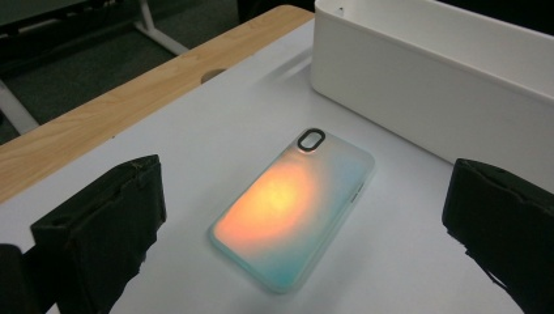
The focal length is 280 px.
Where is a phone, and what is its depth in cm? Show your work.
Location: (273, 232)
Edge pixels: (262, 175), (334, 233)
Size in pixels = √((334 − 262)² + (233 − 175)²) = 92 px
Actual size ≈ 7.7 cm
Depth = focal length × actual size / size in pixels = 280 × 7.7 / 92 = 23.4 cm
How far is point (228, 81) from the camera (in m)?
0.33
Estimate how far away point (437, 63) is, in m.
0.21
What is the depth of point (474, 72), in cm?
19.8
